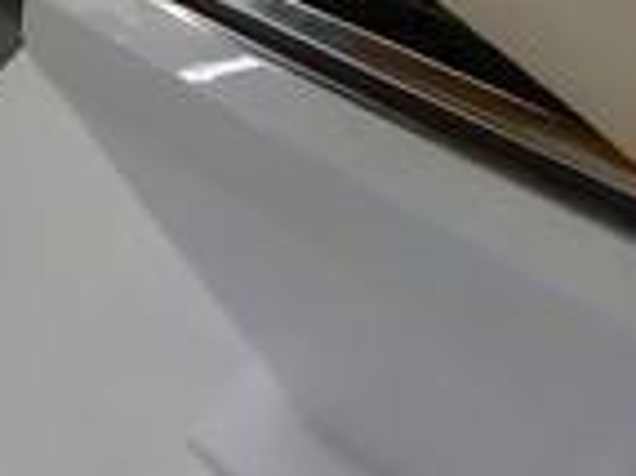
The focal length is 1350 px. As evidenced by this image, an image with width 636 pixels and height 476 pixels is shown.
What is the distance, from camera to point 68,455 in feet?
1.473

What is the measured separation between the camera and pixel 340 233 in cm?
23.1

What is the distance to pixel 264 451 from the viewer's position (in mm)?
410

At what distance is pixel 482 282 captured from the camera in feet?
0.667

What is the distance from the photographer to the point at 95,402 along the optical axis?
0.457 m

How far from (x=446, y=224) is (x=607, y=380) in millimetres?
33

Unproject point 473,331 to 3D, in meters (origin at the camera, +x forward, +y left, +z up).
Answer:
(0.220, -0.025, -0.015)

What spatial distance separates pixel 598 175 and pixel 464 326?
1.48 inches

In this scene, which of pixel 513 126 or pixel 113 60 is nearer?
pixel 513 126

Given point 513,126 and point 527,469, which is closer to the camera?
point 513,126

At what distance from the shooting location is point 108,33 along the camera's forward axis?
25.8 cm

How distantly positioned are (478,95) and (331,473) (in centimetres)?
20.5

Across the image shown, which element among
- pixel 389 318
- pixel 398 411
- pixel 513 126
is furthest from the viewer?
pixel 398 411

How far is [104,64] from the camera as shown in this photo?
263mm

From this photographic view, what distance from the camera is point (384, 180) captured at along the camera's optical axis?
21.3cm

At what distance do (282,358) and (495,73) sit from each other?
0.149 meters

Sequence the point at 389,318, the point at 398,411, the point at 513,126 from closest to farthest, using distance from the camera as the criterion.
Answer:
1. the point at 513,126
2. the point at 389,318
3. the point at 398,411

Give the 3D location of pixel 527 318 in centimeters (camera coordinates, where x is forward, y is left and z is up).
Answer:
(20.1, -3.1, -1.2)

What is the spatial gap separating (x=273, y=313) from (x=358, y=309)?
0.059 meters

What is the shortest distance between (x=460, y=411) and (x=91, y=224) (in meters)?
0.271

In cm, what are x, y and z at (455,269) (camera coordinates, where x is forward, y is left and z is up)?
(20.8, -2.1, -0.5)

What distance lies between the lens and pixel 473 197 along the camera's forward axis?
0.204 meters

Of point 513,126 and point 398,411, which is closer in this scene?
point 513,126
